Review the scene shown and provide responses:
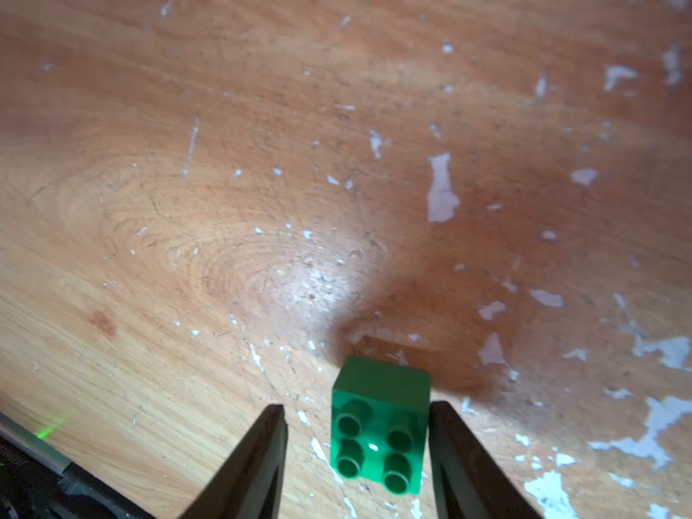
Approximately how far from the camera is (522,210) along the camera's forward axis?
8.3cm

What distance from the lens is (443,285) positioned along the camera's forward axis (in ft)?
0.316

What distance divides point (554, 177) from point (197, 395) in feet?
0.564

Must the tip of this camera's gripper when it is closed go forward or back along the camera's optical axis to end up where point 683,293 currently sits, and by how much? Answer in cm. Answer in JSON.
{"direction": "back", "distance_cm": 2.0}

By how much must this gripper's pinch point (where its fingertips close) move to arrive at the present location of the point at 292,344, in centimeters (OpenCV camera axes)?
(-2.6, -1.6, 2.6)

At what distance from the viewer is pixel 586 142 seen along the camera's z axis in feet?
0.245

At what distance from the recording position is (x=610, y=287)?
0.267 ft

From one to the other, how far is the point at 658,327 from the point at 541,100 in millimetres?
69

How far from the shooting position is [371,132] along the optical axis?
9.1cm

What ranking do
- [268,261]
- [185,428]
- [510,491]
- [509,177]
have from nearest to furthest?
[510,491], [509,177], [268,261], [185,428]

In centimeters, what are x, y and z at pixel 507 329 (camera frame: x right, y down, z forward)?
(5.3, 2.1, 9.4)

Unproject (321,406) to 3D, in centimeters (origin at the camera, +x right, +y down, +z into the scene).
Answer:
(-1.0, 5.8, 12.6)

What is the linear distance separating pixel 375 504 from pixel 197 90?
0.174m

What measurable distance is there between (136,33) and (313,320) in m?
0.119

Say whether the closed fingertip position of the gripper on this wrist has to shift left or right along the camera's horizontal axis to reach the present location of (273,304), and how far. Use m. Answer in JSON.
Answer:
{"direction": "left", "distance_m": 0.034}

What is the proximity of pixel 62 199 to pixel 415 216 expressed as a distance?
6.54 inches

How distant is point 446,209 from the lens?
90mm

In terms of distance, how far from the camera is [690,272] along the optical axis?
0.075 metres

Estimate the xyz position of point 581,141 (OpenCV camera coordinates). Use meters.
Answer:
(0.063, -0.030, 0.075)

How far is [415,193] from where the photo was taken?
92 mm

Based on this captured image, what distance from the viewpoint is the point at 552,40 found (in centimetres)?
7.2

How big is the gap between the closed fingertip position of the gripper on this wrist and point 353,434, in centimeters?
0.4

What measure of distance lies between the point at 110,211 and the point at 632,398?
210 mm

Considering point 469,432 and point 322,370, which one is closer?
point 469,432

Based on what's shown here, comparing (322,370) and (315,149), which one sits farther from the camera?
(322,370)

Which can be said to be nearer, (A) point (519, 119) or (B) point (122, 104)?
(A) point (519, 119)

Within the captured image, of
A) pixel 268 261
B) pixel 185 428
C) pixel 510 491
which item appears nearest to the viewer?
pixel 510 491
